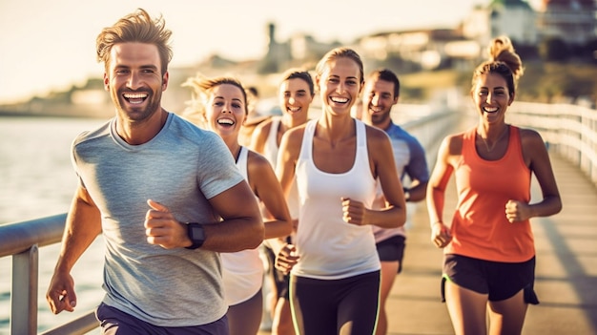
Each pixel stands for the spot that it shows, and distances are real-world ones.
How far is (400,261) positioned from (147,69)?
299 cm

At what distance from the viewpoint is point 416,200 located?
566 centimetres

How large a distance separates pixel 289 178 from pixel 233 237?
148cm

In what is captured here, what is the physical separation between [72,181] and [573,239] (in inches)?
1425

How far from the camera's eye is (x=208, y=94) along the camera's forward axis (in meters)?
4.59

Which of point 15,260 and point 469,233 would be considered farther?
point 469,233

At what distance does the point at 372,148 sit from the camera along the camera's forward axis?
4211mm

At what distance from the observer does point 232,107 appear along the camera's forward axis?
4445 mm

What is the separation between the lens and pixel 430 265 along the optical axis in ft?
27.3

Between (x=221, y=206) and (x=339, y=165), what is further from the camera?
(x=339, y=165)

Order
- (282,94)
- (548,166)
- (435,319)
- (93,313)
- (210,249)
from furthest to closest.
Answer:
(435,319) > (282,94) > (548,166) > (93,313) > (210,249)

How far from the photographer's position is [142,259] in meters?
3.04

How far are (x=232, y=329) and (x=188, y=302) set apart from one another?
118cm

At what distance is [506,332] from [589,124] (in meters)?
13.0

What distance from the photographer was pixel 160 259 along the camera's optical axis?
3.04 meters

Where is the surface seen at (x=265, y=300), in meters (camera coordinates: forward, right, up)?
(6.38, -0.24, -0.96)

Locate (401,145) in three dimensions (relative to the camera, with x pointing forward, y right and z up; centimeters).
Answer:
(570, 66, 14)

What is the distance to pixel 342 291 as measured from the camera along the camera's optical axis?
418 centimetres

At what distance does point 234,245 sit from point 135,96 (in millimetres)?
611

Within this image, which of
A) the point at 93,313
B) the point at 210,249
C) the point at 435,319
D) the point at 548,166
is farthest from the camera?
the point at 435,319

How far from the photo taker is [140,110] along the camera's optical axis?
9.83ft

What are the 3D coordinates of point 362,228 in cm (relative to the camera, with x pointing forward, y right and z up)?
(425, 31, -30)

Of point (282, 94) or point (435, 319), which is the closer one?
point (282, 94)
